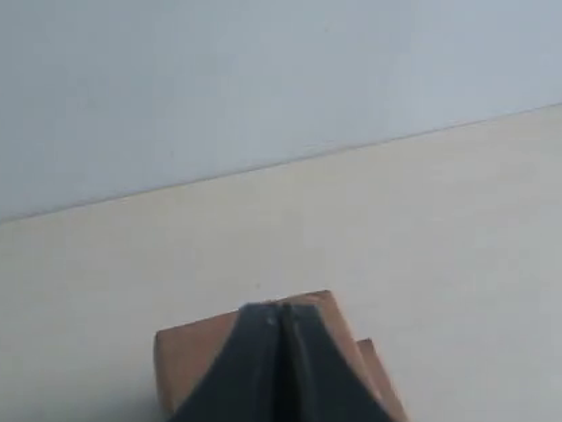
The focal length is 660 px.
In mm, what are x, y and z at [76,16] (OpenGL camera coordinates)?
(-164, 156, -526)

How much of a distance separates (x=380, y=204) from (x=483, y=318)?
0.527 ft

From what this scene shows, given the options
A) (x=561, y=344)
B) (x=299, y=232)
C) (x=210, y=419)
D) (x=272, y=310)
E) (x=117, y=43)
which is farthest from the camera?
(x=299, y=232)

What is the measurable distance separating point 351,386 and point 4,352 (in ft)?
1.805

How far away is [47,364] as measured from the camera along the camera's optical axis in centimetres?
56.8

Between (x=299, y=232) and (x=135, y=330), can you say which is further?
(x=299, y=232)

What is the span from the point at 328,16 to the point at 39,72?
0.863 ft

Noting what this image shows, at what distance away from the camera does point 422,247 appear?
679 millimetres

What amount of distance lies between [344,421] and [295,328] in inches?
1.01

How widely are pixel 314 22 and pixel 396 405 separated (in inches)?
13.56

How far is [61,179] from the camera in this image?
2.141 feet

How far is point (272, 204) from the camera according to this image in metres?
0.706

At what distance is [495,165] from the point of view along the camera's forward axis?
76.7 centimetres

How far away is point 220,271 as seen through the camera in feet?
2.109

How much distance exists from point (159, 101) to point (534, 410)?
426mm

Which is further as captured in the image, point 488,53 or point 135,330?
point 488,53

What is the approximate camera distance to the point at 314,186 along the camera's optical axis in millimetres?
728

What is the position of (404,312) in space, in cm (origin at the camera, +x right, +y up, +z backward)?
(11.6, -9.4, -62.5)

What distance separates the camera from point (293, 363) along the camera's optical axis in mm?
95

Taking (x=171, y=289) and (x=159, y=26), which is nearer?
(x=159, y=26)

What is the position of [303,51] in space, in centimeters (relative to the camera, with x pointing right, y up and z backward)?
(2.2, 15.5, -63.8)

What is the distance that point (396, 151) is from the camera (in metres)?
0.774

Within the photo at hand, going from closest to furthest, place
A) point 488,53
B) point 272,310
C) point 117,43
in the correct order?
point 272,310 < point 117,43 < point 488,53
